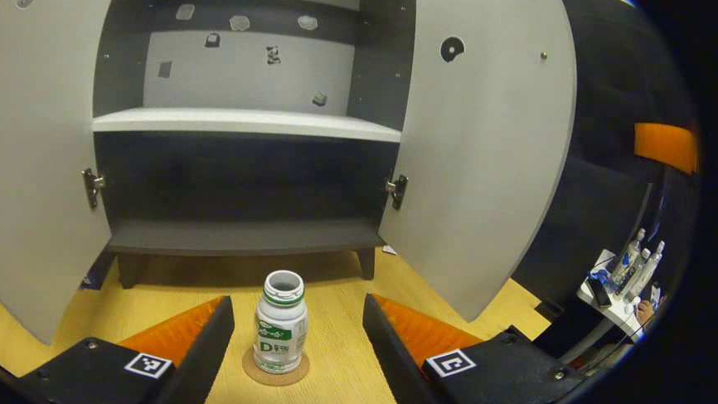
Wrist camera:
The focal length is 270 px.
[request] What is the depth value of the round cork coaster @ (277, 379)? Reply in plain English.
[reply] Its depth is about 0.273 metres.
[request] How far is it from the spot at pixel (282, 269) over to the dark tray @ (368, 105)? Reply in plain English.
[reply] I can't answer that: there isn't a dark tray in the photo.
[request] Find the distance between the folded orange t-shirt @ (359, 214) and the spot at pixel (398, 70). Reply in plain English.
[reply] There isn't a folded orange t-shirt in this view.
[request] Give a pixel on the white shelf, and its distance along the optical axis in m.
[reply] (244, 123), 0.292 metres
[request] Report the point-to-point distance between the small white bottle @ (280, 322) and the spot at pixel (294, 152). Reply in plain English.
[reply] Around 0.480 metres.
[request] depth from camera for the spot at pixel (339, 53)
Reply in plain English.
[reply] Somewhere near 0.558 metres.
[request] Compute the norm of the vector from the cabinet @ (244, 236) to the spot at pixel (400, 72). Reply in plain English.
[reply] Approximately 0.416 metres.
